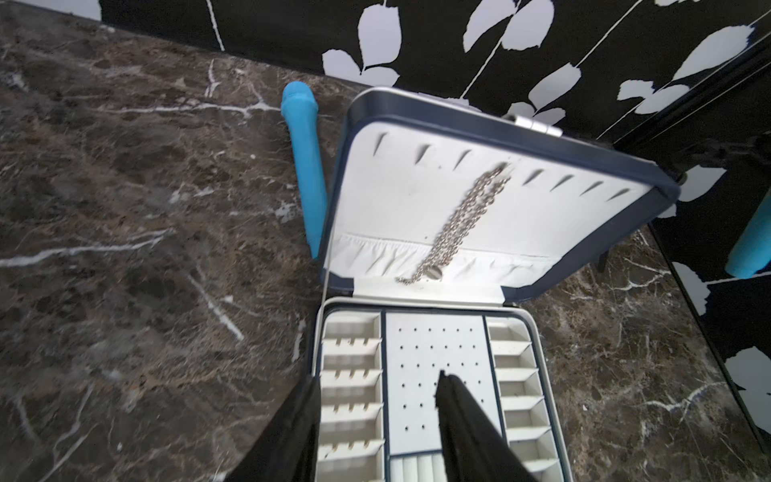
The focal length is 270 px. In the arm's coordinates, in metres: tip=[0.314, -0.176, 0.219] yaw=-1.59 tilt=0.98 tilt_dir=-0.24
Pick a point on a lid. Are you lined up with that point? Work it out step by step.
Lid: pixel (582, 193)
Going straight down, the gripper lands at: (326, 385)
Error right in the picture ≈ 0.164 m
Error up in the picture ≈ 0.117 m
Picture right, in the arm's axes = (cos(yaw), sin(yaw)) = (cos(-1.59), sin(-1.59)) = (-0.019, -1.000)
Picture up, in the arm's axes = (-sin(yaw), cos(yaw)) = (1.000, -0.019)
Move = error right × picture right + error up × picture up = 0.164 × (-0.019, -1.000) + 0.117 × (1.000, -0.019) = (0.114, -0.166) m
Goal = tip + move = (0.314, -0.176) + (0.114, -0.166) = (0.428, -0.342) m
Length of the move = √(0.114² + (-0.166)²) = 0.201 m
Lined up (within 0.02 m)? 0.201 ≥ 0.02, so no
